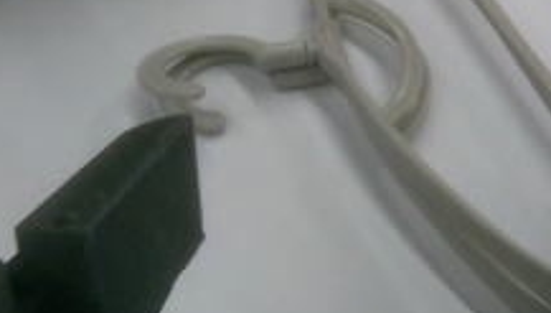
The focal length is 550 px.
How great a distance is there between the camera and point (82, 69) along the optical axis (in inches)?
11.78

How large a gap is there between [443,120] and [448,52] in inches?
2.27

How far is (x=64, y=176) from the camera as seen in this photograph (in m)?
0.25

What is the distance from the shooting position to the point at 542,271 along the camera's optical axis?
0.566 feet

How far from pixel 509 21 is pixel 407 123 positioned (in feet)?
0.30

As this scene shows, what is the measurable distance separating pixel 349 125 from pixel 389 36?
0.08 meters

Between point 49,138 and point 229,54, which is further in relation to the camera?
point 229,54

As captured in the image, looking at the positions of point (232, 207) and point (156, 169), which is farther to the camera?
point (232, 207)

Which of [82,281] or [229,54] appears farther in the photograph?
[229,54]

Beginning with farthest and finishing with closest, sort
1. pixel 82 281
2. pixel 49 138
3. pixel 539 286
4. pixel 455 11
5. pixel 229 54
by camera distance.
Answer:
pixel 455 11 > pixel 229 54 > pixel 49 138 > pixel 539 286 > pixel 82 281

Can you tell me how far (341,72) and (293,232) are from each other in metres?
0.08

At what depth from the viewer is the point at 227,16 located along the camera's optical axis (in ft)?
1.07

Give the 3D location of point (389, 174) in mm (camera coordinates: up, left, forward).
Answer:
(-8, -52, 245)

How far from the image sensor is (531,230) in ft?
0.73

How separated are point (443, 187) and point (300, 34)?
147mm

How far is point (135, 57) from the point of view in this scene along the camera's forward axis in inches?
11.98

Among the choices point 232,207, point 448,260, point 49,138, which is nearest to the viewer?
point 448,260

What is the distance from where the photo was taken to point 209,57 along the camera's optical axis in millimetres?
295

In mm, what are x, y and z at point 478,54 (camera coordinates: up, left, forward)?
(58, -116, 298)

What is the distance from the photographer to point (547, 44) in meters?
0.30

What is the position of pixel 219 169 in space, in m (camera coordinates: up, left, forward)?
(-0.005, 0.023, 0.250)

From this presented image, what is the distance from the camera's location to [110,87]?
28.8cm

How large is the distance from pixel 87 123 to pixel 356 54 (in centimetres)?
14.0
